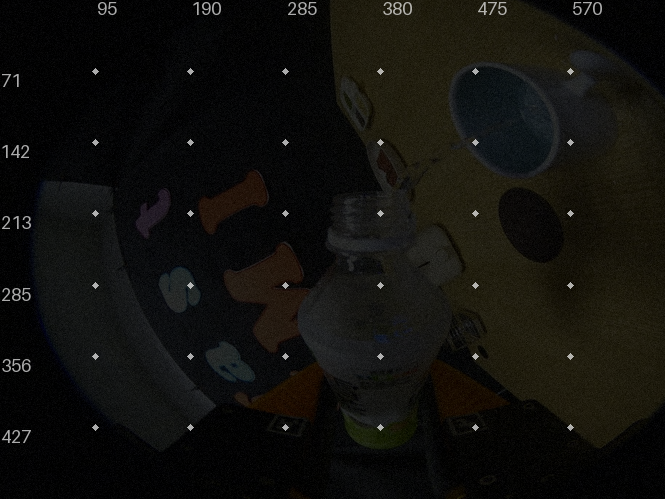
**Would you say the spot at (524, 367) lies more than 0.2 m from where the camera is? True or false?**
True.

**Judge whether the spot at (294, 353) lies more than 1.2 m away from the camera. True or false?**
False.

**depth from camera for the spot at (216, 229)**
0.784 m.

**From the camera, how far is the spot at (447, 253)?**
0.398 m.

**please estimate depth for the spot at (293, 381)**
0.110 m.

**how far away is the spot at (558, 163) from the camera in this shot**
0.081 m.

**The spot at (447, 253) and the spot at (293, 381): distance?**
0.377 m.

